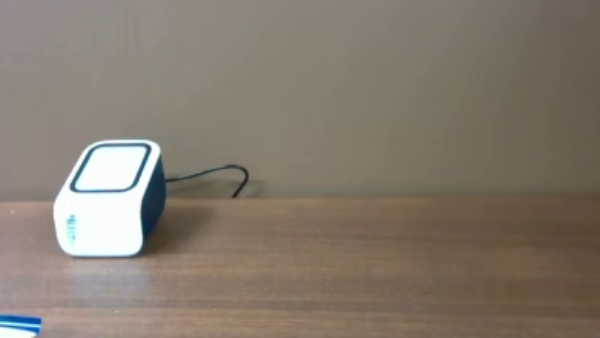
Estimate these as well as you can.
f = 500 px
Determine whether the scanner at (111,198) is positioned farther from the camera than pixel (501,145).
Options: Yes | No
No

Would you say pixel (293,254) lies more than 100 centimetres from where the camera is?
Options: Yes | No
No

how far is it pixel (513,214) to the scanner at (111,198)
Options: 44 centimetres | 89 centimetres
44 centimetres

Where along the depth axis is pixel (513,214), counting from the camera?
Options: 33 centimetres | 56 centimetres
56 centimetres

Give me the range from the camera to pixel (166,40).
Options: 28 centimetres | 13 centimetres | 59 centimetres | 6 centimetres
59 centimetres

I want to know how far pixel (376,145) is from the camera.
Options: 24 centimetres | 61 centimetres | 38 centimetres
61 centimetres

